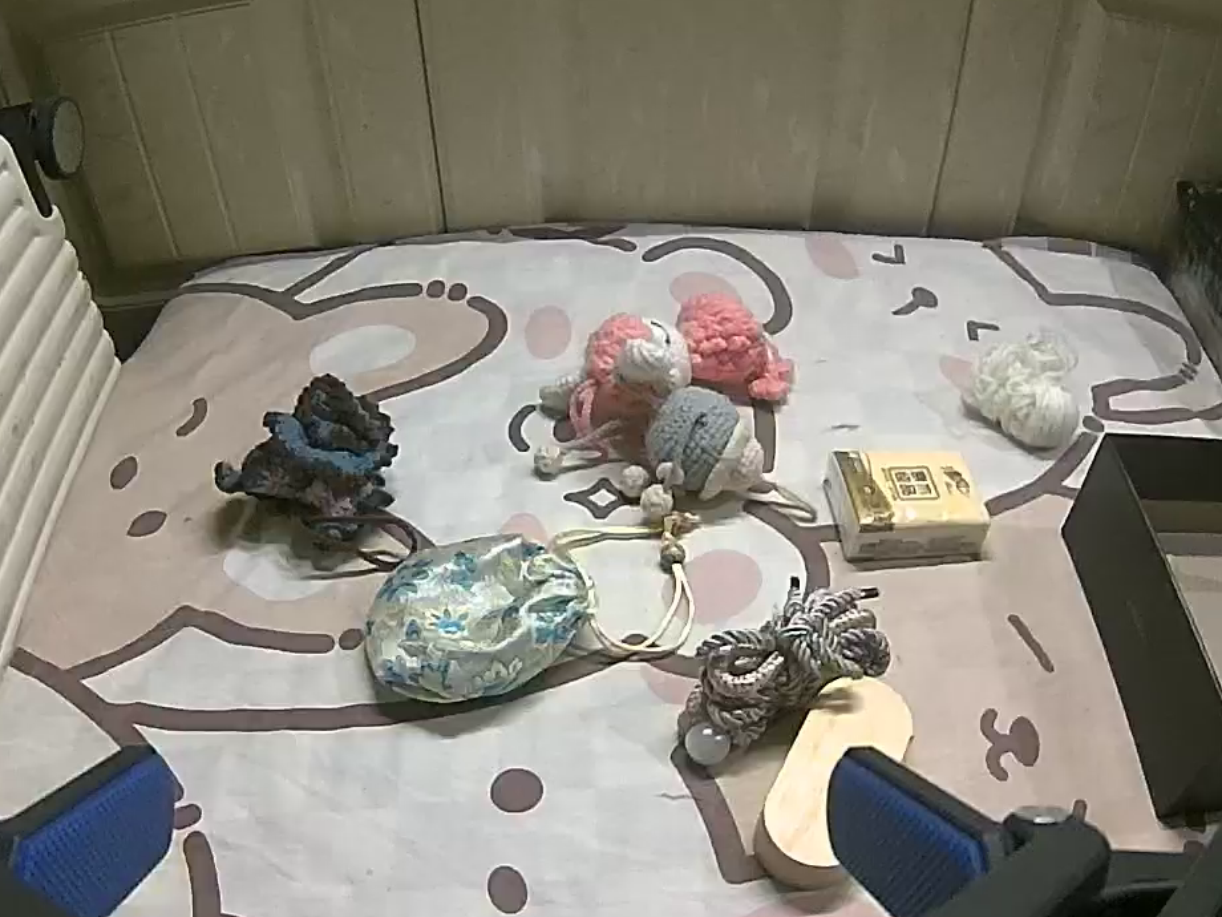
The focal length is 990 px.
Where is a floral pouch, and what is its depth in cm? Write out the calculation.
Pixel: (476, 619)
Edge pixels: (365, 641), (594, 598)
Apparent span = √((594 − 365)² + (641 − 598)²) = 233 px
Physical span ≈ 10.2 cm
Depth = focal length × physical span ÷ apparent span = 990 × 10.2 ÷ 233 = 43.3 cm
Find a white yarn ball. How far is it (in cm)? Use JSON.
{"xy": [1022, 384], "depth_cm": 49.7}
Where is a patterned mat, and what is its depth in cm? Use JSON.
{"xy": [369, 819], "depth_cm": 39.5}
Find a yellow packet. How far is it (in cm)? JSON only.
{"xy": [906, 500], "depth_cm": 45.6}
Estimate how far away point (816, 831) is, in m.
0.35
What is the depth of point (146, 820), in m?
0.13
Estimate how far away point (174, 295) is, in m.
0.69
